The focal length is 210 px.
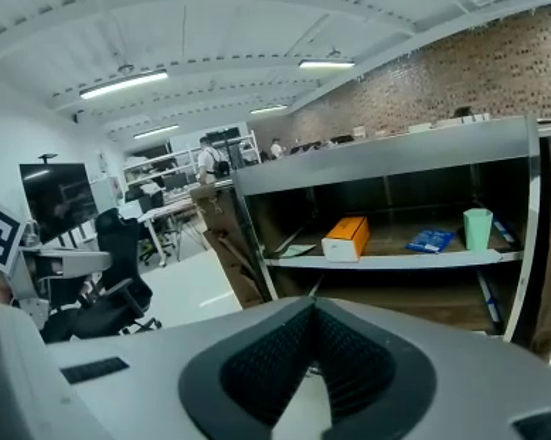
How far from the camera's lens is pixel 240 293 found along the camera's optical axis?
0.963 metres

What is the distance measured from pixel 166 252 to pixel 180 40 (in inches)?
121.64

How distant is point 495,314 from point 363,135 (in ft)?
14.140

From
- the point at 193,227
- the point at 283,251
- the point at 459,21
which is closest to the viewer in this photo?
the point at 283,251

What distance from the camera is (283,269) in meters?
0.793

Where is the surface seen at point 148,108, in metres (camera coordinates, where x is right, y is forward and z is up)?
(-2.757, 3.934, 2.213)

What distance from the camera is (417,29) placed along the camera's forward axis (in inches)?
88.76

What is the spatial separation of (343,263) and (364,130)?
416.3 cm

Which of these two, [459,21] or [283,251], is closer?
[283,251]

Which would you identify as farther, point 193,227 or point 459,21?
point 193,227

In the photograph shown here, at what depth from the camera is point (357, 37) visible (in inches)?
105.79

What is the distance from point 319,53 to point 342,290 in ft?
13.792

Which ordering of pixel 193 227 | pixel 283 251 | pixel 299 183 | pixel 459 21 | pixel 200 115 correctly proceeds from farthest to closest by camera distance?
pixel 200 115 → pixel 193 227 → pixel 459 21 → pixel 283 251 → pixel 299 183

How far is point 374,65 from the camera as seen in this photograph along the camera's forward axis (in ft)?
10.521

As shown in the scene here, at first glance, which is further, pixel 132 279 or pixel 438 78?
pixel 438 78

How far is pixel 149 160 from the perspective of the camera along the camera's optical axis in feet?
16.588

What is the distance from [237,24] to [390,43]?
9.251 ft

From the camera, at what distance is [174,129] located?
514.7cm

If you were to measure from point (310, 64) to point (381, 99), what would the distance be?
5.326ft

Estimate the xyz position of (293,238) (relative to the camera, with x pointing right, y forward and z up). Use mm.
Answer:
(69, 829, -72)

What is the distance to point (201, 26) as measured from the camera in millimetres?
1992

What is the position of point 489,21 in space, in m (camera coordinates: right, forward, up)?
(2.844, 1.244, 2.754)

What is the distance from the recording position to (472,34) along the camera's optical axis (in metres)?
1.553
